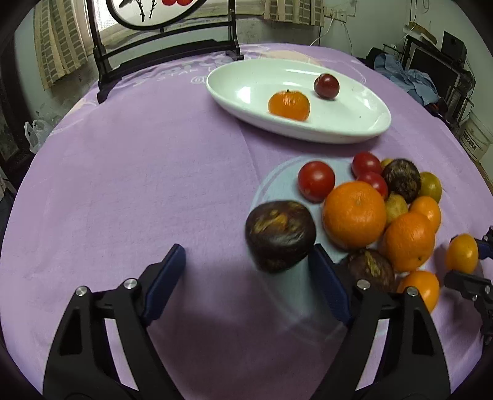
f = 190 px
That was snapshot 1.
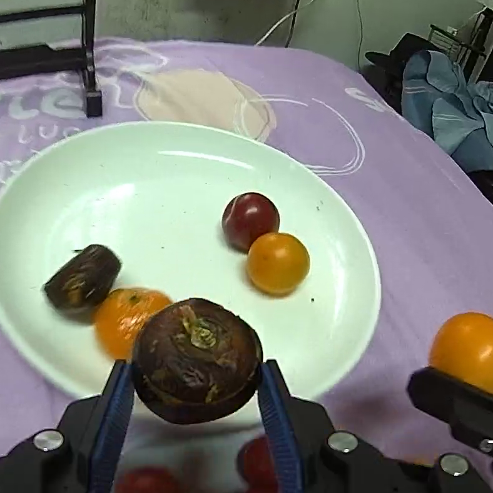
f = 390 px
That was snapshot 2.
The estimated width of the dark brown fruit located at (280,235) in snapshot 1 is 4 cm.
